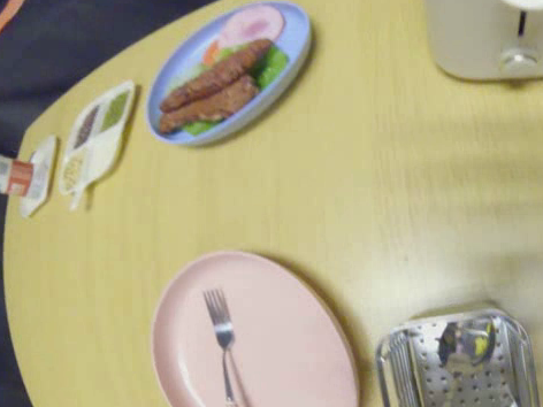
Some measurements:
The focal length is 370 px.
From where this photo was taken, how far away is the fork located at (227,367) in cm? Digits only. 30.4
From where this photo was taken, how far away is the pink plate located at (296,355) in cm? Digits only. 27.5
From where this photo was taken, how far away is pixel (469,193) in cm? Digits only. 25.0
From where this photo was taken, how far away is pixel (533,213) in cm? Digits only. 22.2
From where this photo was taken, how far away is pixel (213,244) in cm? Digits only. 34.7
From where this photo was taken, how far away is pixel (168,227) in cm? Digits only. 38.3
